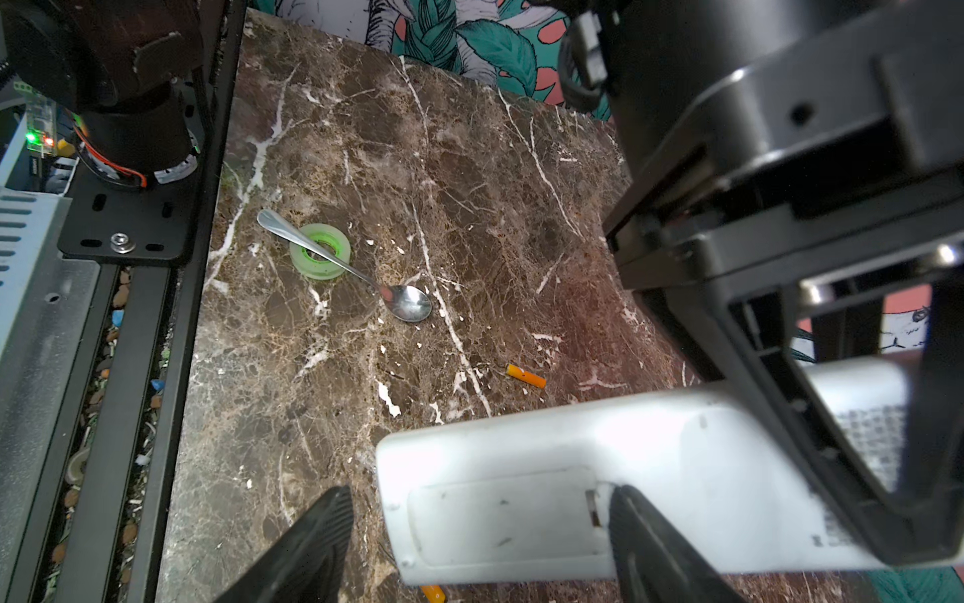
If the gripper must move toward the green tape roll, should it shift right or left in the camera image?
=> Left
Would it be wrong to say the gripper is to the right of the green tape roll in the wrist camera image?
=> No
